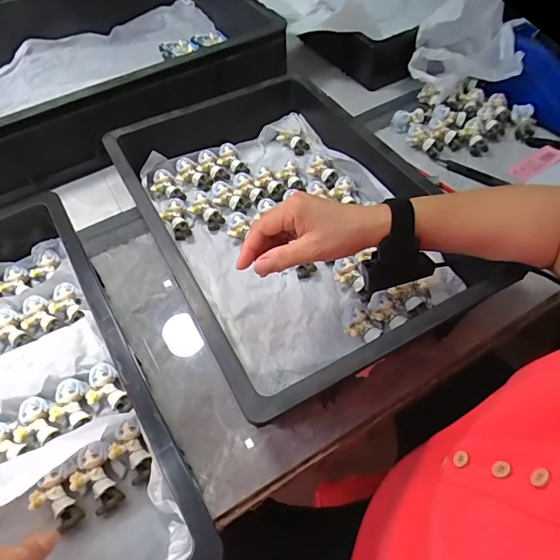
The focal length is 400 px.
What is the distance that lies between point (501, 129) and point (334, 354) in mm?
423

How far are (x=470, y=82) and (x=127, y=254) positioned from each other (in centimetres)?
55.2

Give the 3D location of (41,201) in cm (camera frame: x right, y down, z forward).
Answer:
(-28.5, -9.4, 48.2)

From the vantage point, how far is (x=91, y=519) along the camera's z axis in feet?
1.174

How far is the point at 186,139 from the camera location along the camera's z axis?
1.928 ft

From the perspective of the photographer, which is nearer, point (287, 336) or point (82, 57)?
point (287, 336)

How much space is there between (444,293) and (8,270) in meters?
0.523

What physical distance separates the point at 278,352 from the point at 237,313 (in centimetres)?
7.1

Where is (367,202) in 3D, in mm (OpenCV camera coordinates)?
(117, -104, 537)

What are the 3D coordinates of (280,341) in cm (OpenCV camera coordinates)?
(0.0, 6.9, 45.2)

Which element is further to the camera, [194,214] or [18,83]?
[18,83]

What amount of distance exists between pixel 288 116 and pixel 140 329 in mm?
380

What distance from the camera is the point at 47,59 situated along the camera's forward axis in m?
0.747

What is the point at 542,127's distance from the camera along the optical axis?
575 mm

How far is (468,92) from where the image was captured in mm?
603

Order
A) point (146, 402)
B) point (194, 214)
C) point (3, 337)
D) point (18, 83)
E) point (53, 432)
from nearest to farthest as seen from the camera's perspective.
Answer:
1. point (146, 402)
2. point (53, 432)
3. point (3, 337)
4. point (194, 214)
5. point (18, 83)

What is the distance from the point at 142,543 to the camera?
331 mm

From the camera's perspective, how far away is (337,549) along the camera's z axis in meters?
0.517

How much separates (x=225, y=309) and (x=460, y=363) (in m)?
0.270

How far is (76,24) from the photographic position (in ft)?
2.481

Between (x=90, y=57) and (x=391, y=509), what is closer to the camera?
(x=391, y=509)

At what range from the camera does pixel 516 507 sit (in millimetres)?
230

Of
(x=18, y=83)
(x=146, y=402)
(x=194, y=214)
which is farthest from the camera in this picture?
(x=18, y=83)
